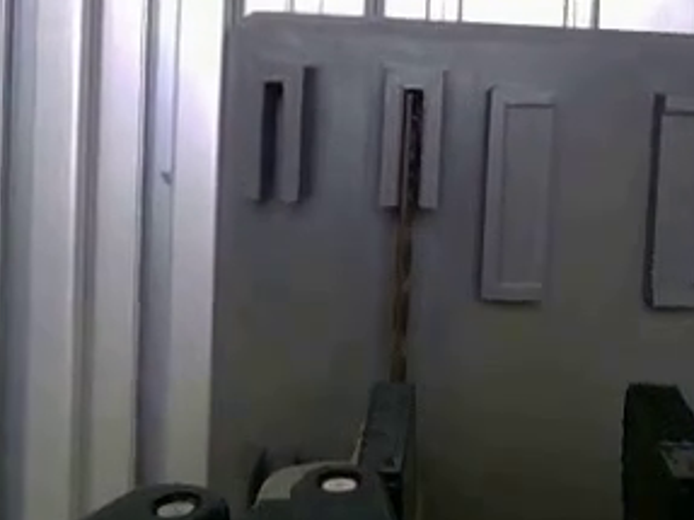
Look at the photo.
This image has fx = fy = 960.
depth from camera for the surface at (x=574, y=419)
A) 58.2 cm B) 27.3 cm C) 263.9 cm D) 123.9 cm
B
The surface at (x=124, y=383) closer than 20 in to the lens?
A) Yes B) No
A
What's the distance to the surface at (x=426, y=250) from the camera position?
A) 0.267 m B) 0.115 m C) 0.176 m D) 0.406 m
A
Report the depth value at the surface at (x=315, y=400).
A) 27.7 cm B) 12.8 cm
A
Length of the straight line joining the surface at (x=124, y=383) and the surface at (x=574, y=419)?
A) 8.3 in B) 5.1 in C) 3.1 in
B
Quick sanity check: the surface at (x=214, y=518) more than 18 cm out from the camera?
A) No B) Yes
A
